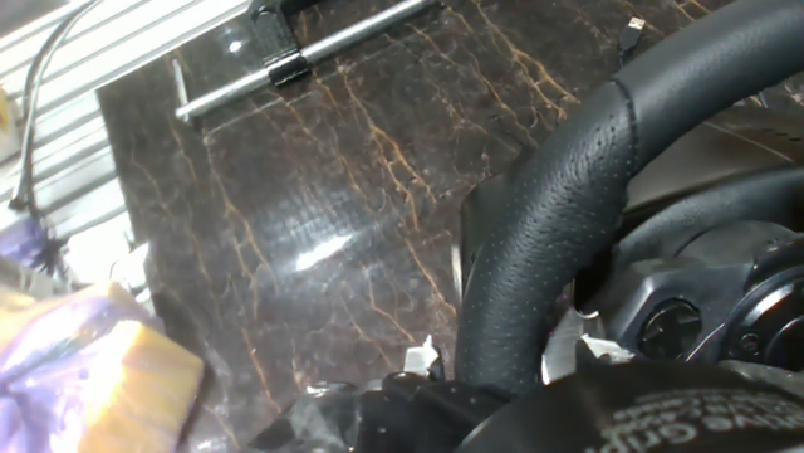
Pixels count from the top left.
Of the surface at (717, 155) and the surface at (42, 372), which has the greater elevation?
surface at (717, 155)

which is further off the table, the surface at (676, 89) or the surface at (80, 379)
surface at (676, 89)

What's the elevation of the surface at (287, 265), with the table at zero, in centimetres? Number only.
0.0

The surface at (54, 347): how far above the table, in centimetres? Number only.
9.7

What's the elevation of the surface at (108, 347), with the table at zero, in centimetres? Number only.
8.9

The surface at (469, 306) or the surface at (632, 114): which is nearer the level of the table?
surface at (469, 306)

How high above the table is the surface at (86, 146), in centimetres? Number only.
0.0

